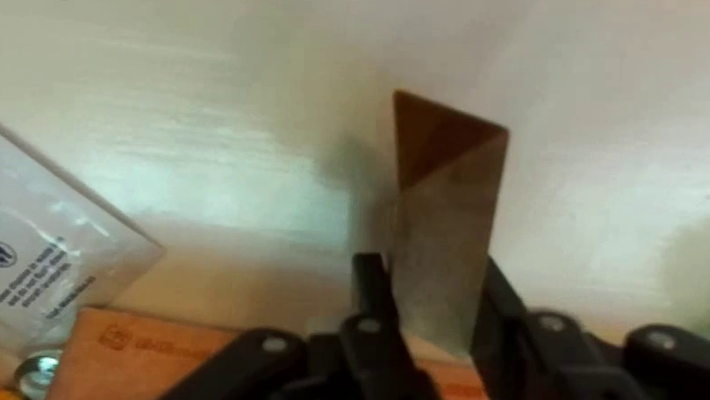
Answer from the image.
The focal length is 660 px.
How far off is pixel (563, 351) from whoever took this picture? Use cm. 12.2
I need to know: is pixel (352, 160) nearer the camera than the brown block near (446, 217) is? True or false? False.
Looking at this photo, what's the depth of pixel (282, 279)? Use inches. 7.1
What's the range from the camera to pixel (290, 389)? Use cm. 11.4
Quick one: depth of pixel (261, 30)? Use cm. 14.1
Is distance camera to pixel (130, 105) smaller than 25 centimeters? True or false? True.
